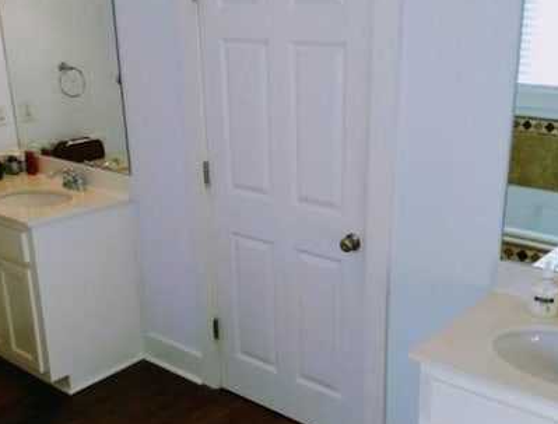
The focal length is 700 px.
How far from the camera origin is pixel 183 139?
2.92 m

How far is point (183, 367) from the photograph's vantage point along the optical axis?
10.7ft

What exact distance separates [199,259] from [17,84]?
1436mm

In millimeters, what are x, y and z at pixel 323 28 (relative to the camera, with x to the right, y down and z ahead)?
(150, -608, 2356)

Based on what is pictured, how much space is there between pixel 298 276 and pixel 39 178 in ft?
5.35

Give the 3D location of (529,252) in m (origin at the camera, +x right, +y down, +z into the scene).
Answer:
(0.74, 0.12, 2.04)

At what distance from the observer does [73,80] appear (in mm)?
3345

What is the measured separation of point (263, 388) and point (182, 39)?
1465 millimetres

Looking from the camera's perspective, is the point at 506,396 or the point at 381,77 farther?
the point at 381,77

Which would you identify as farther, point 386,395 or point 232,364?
point 232,364

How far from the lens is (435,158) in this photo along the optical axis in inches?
85.4

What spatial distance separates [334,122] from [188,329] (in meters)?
1.32

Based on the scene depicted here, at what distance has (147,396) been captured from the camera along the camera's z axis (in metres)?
3.12

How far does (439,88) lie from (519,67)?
248 millimetres

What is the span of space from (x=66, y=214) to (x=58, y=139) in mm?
705

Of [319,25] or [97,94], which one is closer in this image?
[319,25]

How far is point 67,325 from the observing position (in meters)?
3.09

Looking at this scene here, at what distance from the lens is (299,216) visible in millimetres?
2600

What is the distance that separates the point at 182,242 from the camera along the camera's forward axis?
3.08m

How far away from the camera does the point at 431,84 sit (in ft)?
6.98

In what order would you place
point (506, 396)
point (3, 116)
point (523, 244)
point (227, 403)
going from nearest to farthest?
point (506, 396)
point (523, 244)
point (227, 403)
point (3, 116)

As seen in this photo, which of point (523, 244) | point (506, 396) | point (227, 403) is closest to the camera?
point (506, 396)

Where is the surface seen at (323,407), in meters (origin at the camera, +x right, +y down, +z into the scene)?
(0.18, 0.78, 2.75)
